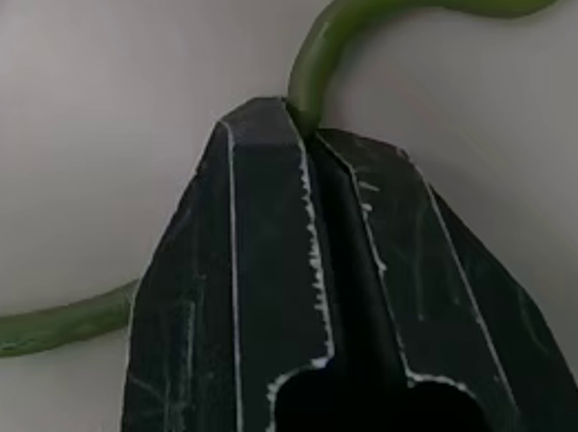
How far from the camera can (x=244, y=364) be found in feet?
0.198

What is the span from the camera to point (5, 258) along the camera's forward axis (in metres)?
0.098

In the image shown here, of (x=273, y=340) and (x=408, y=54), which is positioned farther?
(x=408, y=54)

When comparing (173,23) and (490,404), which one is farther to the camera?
(173,23)

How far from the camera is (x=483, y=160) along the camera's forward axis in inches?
4.05

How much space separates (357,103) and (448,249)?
0.035 m

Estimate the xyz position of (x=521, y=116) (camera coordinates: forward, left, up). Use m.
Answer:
(0.103, -0.027, 0.012)

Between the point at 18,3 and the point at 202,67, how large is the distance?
0.87 inches

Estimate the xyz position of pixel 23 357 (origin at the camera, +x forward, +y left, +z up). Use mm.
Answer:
(100, 30, -16)

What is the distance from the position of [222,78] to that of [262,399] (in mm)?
50

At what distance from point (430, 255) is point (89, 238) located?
0.147 ft

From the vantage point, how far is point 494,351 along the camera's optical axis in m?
0.064

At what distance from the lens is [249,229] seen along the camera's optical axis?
6.9 cm

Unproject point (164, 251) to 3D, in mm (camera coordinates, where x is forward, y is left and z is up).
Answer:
(70, 10, -3)

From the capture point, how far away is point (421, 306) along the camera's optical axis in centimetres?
6.6

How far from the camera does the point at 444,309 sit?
0.216 feet

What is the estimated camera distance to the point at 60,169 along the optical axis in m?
0.098

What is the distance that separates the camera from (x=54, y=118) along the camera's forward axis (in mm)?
98

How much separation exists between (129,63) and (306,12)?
21 mm
